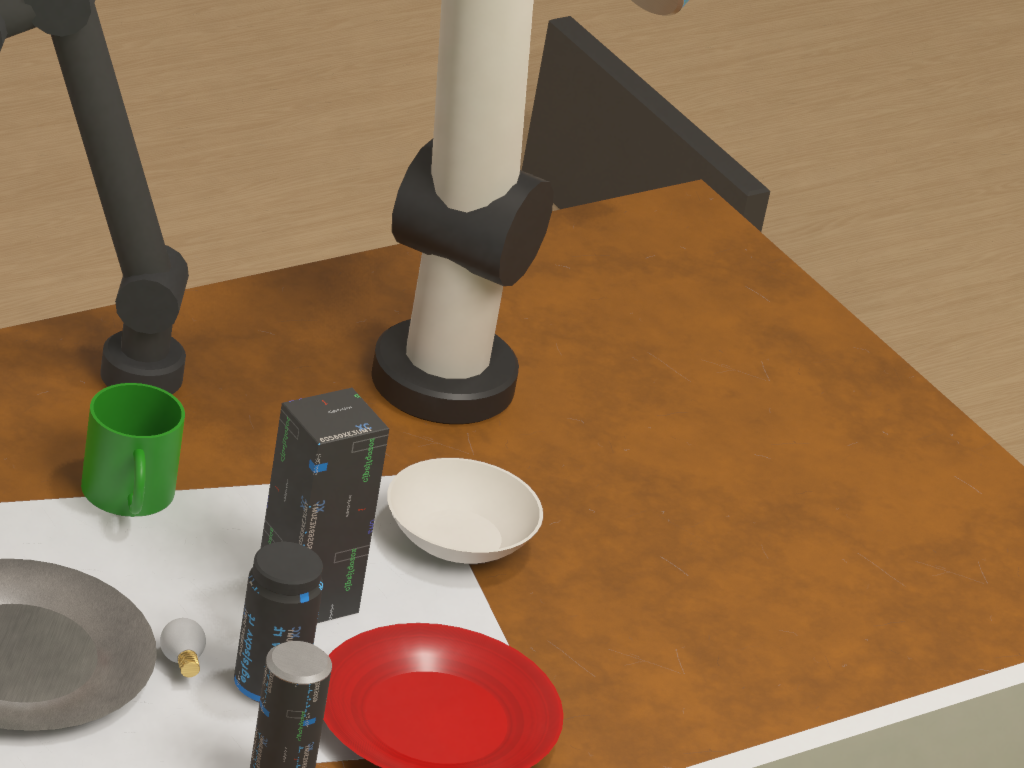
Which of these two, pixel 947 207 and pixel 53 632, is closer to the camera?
pixel 53 632

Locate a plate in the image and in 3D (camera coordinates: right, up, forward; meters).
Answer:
(440,699), at (-0.061, -0.268, 3.267)

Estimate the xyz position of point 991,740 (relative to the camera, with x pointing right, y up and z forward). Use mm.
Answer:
(385, -286, 3089)

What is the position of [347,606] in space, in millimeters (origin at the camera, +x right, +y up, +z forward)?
(-143, -193, 3341)

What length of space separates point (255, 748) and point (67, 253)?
76.03 inches

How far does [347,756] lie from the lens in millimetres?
3193

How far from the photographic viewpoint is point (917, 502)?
3628mm

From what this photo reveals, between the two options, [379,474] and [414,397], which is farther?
[414,397]

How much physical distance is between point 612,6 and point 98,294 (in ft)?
3.85

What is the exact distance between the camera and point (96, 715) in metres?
3.16

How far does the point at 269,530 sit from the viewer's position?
3.32 m

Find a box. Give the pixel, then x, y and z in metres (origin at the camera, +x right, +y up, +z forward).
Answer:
[328, 489], at (-0.155, -0.089, 3.246)

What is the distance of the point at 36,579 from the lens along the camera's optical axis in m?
3.31

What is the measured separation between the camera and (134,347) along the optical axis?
11.660 feet

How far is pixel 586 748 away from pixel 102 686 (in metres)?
0.41

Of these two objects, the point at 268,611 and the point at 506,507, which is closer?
the point at 268,611

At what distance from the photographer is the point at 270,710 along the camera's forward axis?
10.103 ft

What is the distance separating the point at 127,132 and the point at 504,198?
13.67 inches

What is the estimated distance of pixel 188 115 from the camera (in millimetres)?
5284
